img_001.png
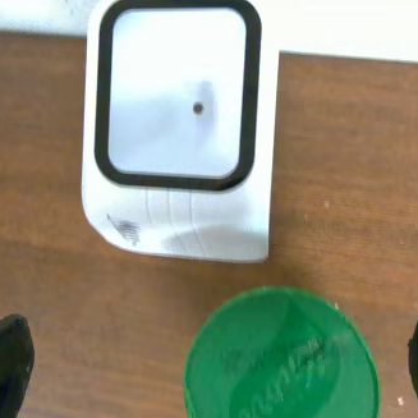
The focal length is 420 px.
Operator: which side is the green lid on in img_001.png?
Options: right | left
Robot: right
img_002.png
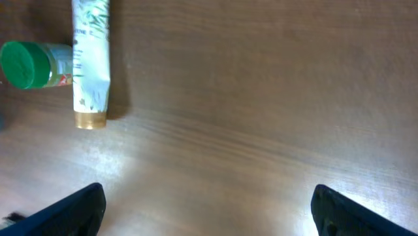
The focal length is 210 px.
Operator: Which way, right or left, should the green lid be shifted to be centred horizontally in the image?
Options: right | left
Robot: right
